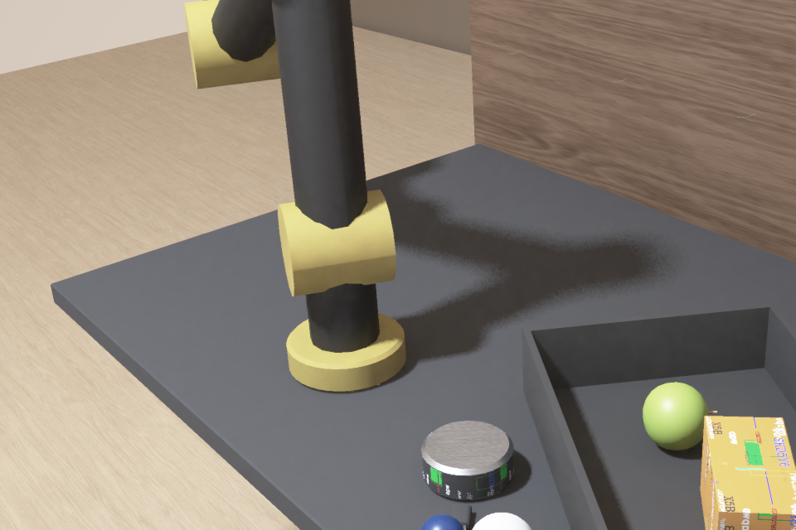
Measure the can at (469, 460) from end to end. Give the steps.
Actual span ≈ 8.2 cm
Edge pixels: (422, 460), (513, 460)
Apparent span = 513 - 422 = 91 px
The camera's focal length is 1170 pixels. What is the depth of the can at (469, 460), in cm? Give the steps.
Depth = focal length × actual span / apparent span = 1170 × 8.2 / 91 = 105.4 cm
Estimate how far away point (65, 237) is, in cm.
339.5
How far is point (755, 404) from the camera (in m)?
1.16
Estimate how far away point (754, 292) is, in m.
1.37
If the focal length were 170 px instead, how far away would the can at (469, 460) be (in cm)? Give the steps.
Depth = focal length × actual span / apparent span = 170 × 8.2 / 91 = 15.3 cm
